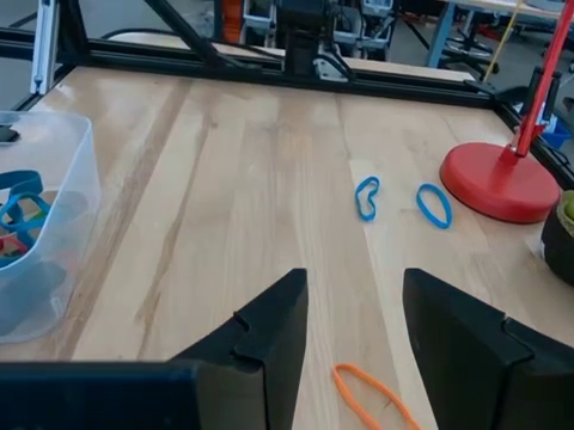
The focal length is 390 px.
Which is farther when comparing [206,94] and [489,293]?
[206,94]

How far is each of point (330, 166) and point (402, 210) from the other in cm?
11.0

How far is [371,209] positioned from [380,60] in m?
2.078

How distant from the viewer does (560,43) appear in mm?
445

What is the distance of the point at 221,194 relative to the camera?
43.0 cm

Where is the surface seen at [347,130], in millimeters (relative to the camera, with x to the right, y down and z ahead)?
(90, -125, 567)

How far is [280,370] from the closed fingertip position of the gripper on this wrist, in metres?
0.045

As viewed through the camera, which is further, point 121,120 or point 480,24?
point 480,24

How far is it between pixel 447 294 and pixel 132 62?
680 mm

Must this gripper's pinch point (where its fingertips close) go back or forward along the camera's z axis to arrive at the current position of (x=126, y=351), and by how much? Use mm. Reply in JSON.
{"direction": "forward", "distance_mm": 178}

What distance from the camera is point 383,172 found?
493 mm

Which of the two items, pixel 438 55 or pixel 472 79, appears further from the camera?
pixel 438 55

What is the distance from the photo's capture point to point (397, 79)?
2.317 feet

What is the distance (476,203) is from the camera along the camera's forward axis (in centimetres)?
44.2

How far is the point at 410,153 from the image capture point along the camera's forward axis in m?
0.537

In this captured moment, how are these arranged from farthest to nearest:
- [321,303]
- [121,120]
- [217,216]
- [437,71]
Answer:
[437,71]
[121,120]
[217,216]
[321,303]

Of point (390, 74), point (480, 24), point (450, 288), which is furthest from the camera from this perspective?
point (480, 24)

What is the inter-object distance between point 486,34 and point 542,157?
367.3 centimetres

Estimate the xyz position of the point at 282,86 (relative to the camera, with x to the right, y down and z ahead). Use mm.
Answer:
(-6, -219, 660)

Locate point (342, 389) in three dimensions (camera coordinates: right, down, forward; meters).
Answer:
(0.040, 0.126, 0.275)

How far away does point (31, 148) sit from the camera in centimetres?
46.3

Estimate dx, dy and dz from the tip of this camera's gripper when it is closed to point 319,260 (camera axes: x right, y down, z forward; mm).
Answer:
(13, 25, 260)

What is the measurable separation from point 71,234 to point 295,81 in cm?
45.1

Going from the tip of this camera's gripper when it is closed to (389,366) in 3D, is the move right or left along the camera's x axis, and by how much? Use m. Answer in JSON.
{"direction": "right", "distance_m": 0.060}

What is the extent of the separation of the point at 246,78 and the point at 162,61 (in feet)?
0.457

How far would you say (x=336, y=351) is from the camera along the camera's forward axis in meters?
0.298

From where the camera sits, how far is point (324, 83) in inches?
25.92
